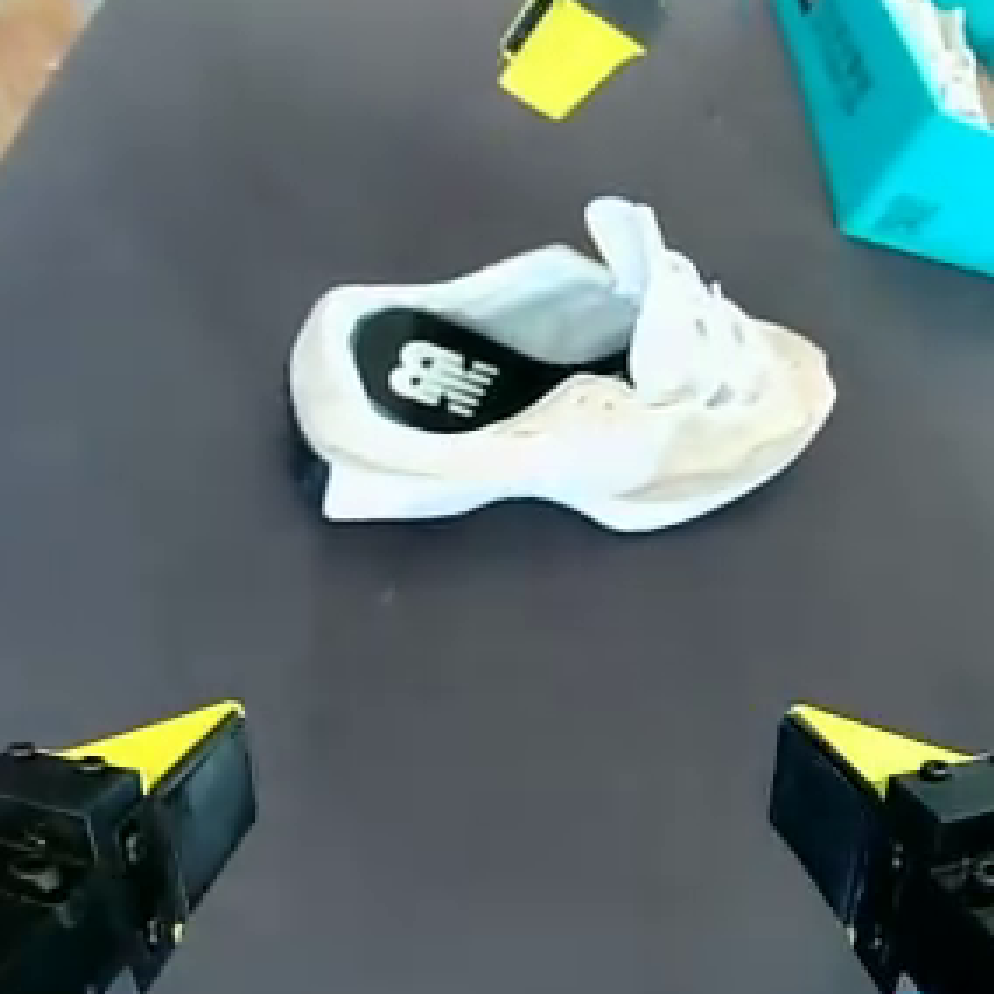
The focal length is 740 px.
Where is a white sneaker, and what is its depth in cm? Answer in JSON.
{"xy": [614, 393], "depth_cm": 30.3}
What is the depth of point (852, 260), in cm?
49.3
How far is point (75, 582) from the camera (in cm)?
33.8
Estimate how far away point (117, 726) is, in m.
0.32
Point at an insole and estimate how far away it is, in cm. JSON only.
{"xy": [435, 376], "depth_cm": 33.2}
